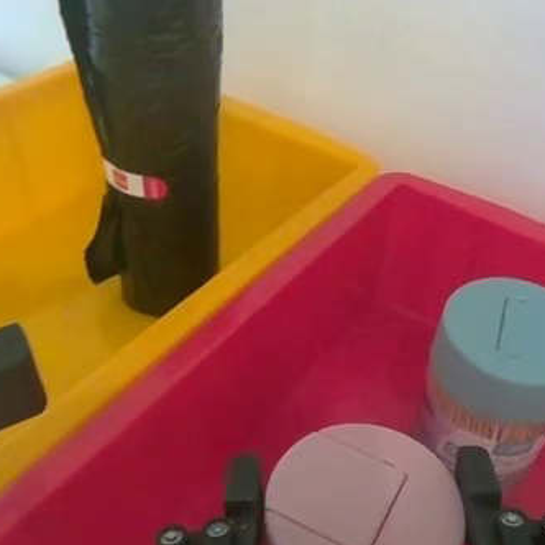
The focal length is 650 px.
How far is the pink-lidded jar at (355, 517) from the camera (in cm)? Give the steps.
True size ≈ 4.8 cm
Edges: (267, 523), (462, 510)
Apparent size = sqrt((462 - 267)^2 + (523 - 510)^2) = 195 px
Distance from the camera = focal length * true size / apparent size = 650 * 4.8 / 195 = 16.0 cm
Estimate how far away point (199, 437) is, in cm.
21.9
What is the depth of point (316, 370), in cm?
28.6
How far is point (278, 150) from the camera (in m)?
0.307
